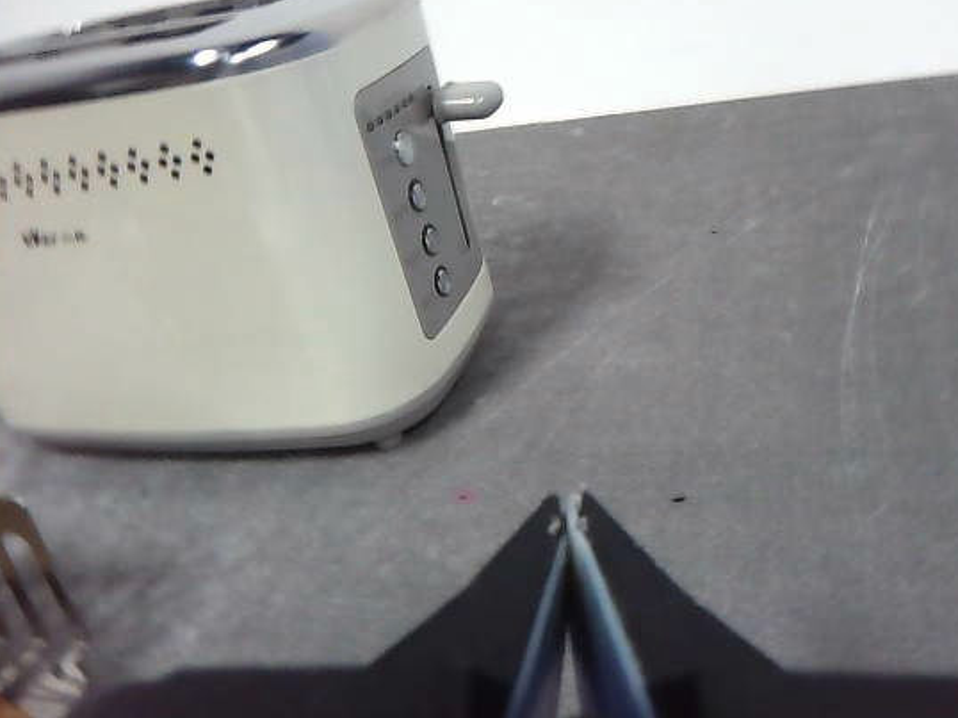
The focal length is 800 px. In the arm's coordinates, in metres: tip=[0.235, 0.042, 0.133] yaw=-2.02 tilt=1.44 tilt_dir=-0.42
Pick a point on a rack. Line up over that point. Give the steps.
Rack: at (25, 619)
Spot straight below the gripper: below the picture
Error right in the picture ≈ -0.236 m
Error up in the picture ≈ 0.132 m
Picture right, in the arm's axes = (cos(yaw), sin(yaw)) = (cos(-2.02), sin(-2.02)) = (-0.434, -0.901)
Picture up, in the arm's axes = (-sin(yaw), cos(yaw)) = (0.901, -0.434)
Move = error right × picture right + error up × picture up = -0.236 × (-0.434, -0.901) + 0.132 × (0.901, -0.434) = (0.221, 0.155) m
Goal = tip + move = (0.235, 0.042) + (0.221, 0.155) = (0.456, 0.197) m
Length of the move = √(0.221² + 0.155²) = 0.270 m
Lined up before moving (within 0.02 m)? 0.270 ≥ 0.02, so no
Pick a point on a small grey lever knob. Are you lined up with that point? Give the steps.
Small grey lever knob: at (469, 98)
Spot straight below the gripper: below the picture
Error right in the picture ≈ -0.044 m
Error up in the picture ≈ 0.270 m
Picture right, in the arm's axes = (cos(yaw), sin(yaw)) = (cos(-2.02), sin(-2.02)) = (-0.434, -0.901)
Picture up, in the arm's axes = (-sin(yaw), cos(yaw)) = (0.901, -0.434)
Move = error right × picture right + error up × picture up = -0.044 × (-0.434, -0.901) + 0.270 × (0.901, -0.434) = (0.262, -0.078) m
Goal = tip + move = (0.235, 0.042) + (0.262, -0.078) = (0.497, -0.036) m
Length of the move = √(0.262² + (-0.078)²) = 0.273 m
Lined up (within 0.02 m)? 0.273 ≥ 0.02, so no
